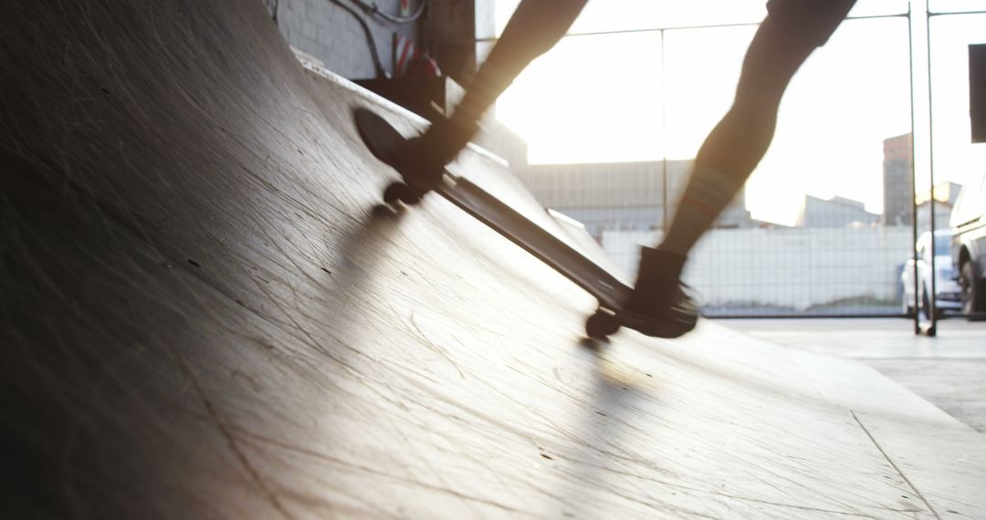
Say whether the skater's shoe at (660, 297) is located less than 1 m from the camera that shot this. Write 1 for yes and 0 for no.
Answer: 0
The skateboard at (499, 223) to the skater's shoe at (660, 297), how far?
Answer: 0.4 m
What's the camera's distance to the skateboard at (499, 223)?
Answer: 2.4 m
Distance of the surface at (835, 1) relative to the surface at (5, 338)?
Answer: 1.6 m
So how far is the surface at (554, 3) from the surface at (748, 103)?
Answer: 0.4 m
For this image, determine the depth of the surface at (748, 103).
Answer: 2.3 m
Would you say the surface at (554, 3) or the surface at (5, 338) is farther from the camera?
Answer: the surface at (554, 3)
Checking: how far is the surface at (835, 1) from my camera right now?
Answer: 2.2 m
